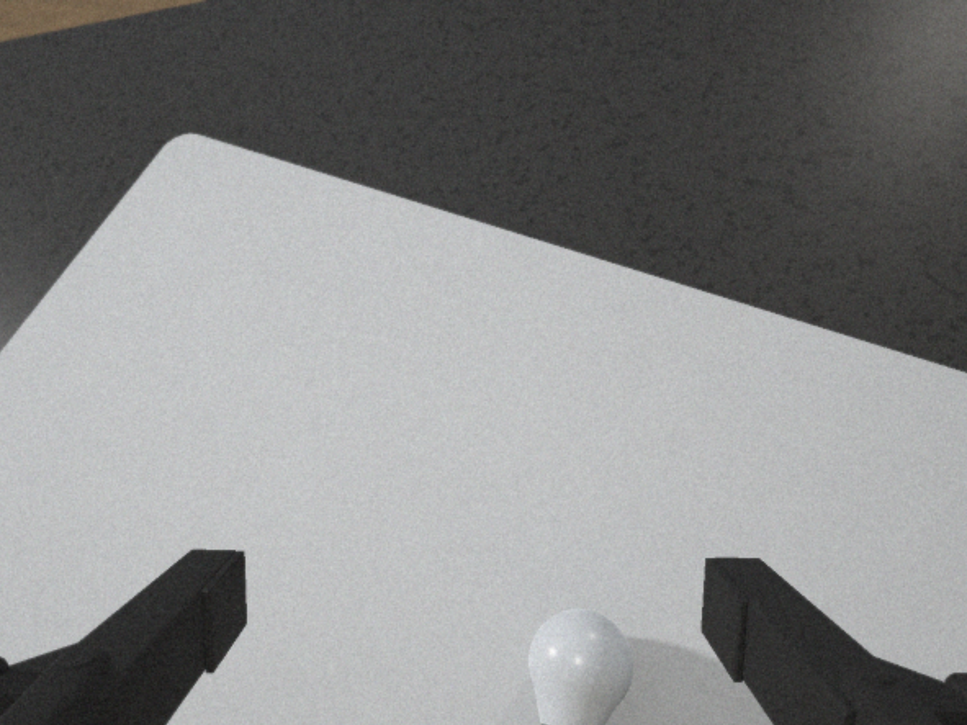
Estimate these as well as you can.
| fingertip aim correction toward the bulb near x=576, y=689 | right by 3 cm and down by 6 cm |
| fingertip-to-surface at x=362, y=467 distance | 15 cm |
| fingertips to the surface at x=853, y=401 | 18 cm |
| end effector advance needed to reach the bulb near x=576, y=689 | 6 cm |
